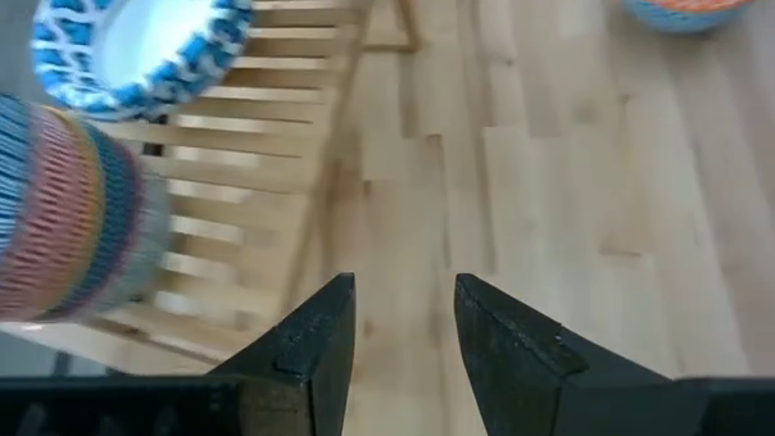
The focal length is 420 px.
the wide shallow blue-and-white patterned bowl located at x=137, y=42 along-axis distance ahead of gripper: 10.3 in
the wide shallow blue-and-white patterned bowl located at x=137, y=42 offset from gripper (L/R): left by 7.7 in
